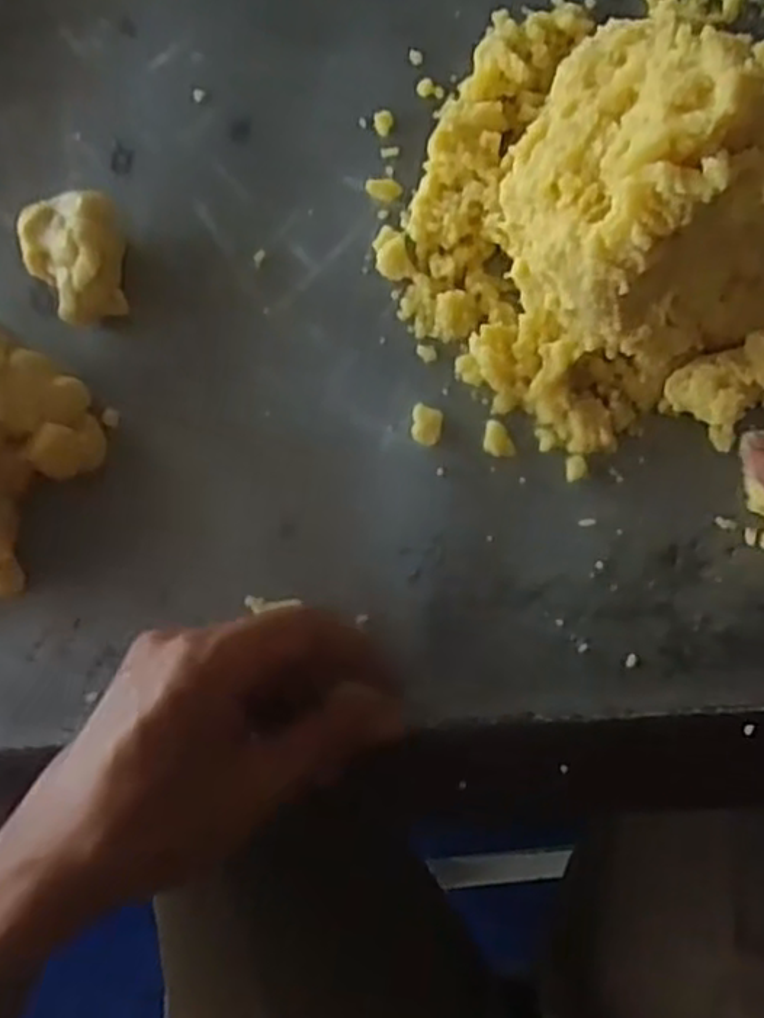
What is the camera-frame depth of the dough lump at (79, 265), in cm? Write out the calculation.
Edges: (73, 190), (73, 325)
Real size across the view ≈ 5.8 cm
Size in pixels = 325 − 190 = 135 px
Focal length ≈ 950 px
Depth = focal length × real size ÷ size in pixels = 950 × 5.8 ÷ 135 = 40.8 cm
